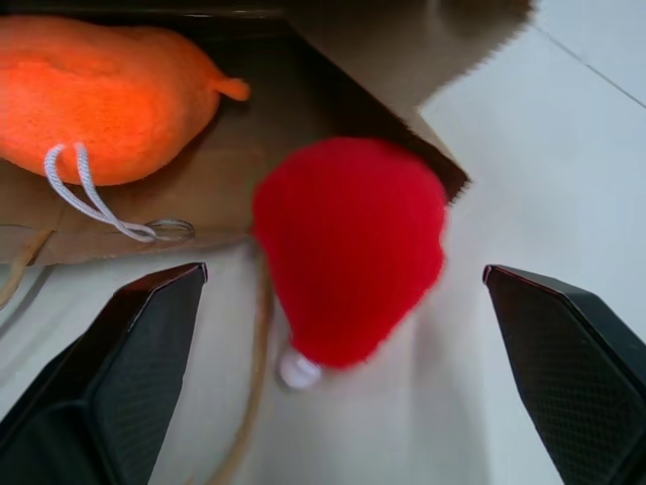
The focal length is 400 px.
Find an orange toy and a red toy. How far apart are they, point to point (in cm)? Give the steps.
Orange toy: pixel (106, 96), depth ≈ 11.8 cm
Red toy: pixel (348, 248), depth ≈ 10.4 cm
Offset in the image plane ≈ 8.4 cm
Depth offset = 11.8 - 10.4 = 1.4 cm
Straight-line distance = √(offset in the image plane² + depth offset²) = √(8.4² + 1.4²) = 8.5 cm
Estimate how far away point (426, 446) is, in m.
0.121
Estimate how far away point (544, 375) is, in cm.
7.5
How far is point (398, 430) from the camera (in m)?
0.122
